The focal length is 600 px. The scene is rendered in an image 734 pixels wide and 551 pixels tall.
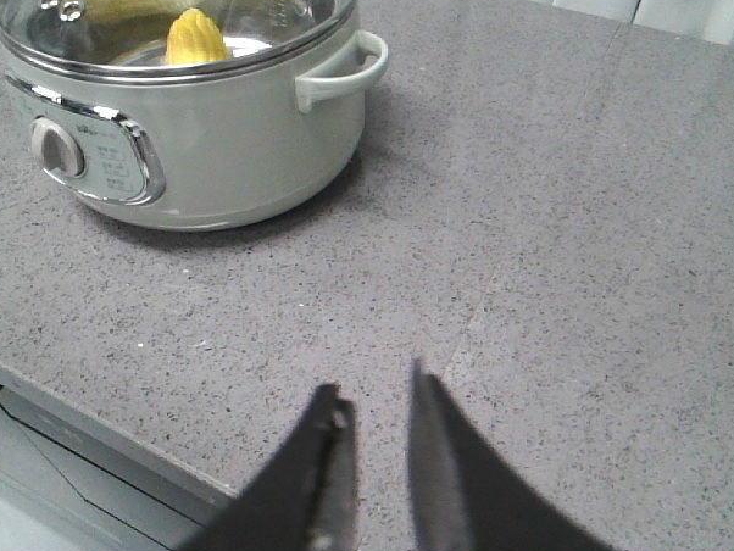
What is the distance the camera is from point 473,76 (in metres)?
0.589

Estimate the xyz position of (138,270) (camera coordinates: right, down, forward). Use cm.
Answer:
(-15.8, -0.4, 41.8)

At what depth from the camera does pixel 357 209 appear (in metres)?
0.462

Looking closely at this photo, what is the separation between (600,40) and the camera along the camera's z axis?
25.12 inches

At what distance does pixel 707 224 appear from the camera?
457 millimetres

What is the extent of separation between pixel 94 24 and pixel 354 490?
1.579ft

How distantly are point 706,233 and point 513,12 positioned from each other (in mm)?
360

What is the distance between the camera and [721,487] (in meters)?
0.325

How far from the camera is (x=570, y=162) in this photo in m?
0.503

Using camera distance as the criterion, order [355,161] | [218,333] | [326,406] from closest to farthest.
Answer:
[326,406], [218,333], [355,161]

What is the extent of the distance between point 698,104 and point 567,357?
336mm

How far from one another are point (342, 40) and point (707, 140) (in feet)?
1.137

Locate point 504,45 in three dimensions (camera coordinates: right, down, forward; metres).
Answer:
(0.144, -0.242, 0.629)

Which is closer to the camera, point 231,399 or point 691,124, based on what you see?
point 231,399

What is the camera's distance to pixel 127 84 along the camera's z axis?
13.05 inches

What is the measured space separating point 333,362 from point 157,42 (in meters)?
0.330

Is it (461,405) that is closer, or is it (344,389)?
(344,389)

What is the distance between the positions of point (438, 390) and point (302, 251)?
33.5 cm

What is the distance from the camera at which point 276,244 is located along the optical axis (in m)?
0.436

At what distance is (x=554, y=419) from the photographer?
0.349 meters

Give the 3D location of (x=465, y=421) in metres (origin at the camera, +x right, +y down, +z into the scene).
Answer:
(0.016, 0.023, 0.096)

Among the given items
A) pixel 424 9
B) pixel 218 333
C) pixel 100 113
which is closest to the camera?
pixel 100 113
